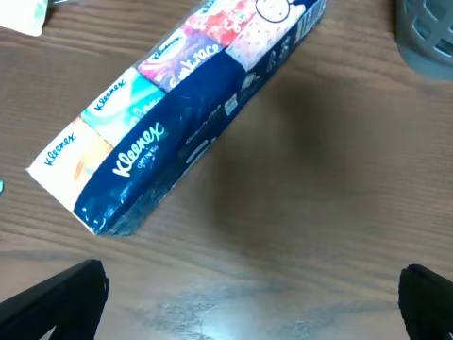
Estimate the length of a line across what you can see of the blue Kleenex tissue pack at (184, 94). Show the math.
Real span ≈ 8.2 cm
Edge pixels: (145, 58), (223, 129)
Span in the image = √((223 − 145)² + (129 − 58)²) = 105 px
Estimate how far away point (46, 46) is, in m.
0.302
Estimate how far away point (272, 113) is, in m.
0.280
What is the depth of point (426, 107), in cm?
27.9
